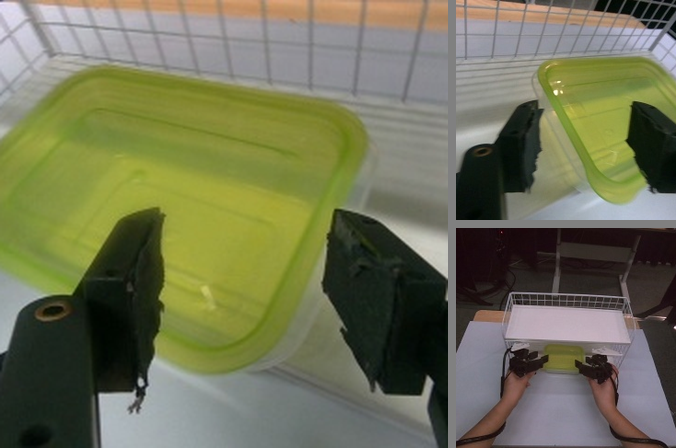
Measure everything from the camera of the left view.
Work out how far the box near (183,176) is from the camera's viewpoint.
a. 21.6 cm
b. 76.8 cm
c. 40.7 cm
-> a. 21.6 cm
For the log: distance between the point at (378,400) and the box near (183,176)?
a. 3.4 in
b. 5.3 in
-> b. 5.3 in
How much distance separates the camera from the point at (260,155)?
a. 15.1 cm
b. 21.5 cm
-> b. 21.5 cm
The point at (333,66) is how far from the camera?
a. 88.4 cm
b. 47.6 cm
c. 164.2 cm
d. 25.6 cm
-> d. 25.6 cm
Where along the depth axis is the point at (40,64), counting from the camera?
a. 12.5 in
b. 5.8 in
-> a. 12.5 in
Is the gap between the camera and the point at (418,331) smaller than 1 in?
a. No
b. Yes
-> a. No
